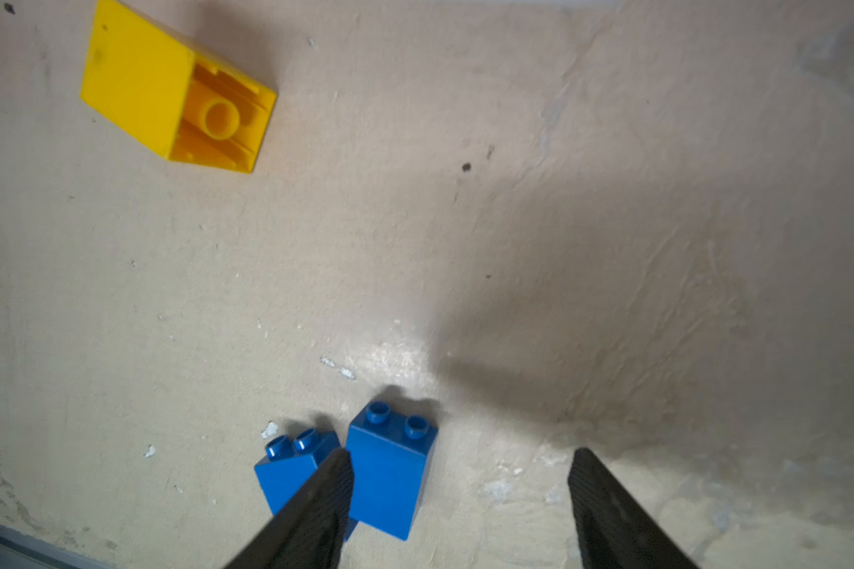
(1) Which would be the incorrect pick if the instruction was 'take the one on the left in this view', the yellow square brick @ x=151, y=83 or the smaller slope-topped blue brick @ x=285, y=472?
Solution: the smaller slope-topped blue brick
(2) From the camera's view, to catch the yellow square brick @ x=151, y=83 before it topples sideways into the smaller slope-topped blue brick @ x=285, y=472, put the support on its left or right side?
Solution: right
